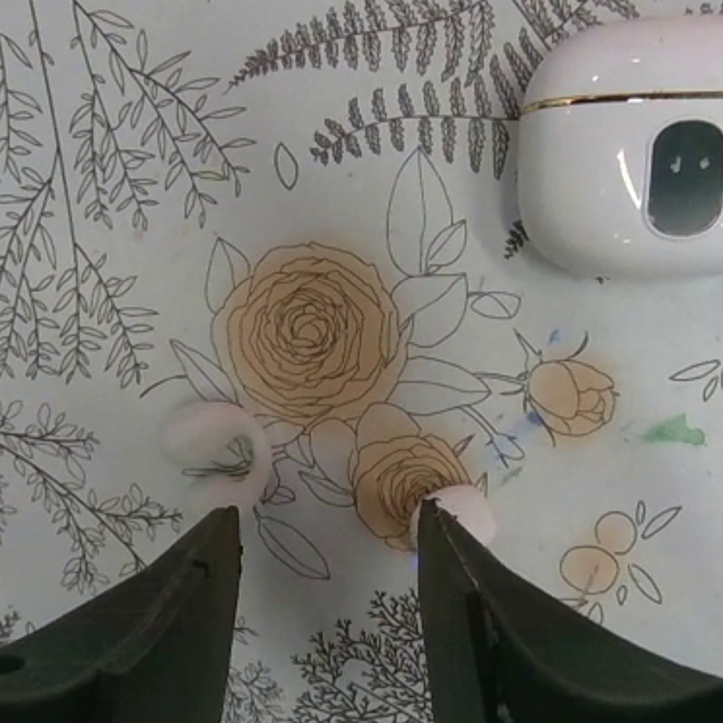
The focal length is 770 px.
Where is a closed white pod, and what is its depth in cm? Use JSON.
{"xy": [675, 148], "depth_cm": 12.9}
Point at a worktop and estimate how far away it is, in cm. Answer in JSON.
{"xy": [6, 245], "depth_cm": 17.0}
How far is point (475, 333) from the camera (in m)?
0.162
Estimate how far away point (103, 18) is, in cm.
15.9
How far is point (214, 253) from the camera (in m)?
0.165
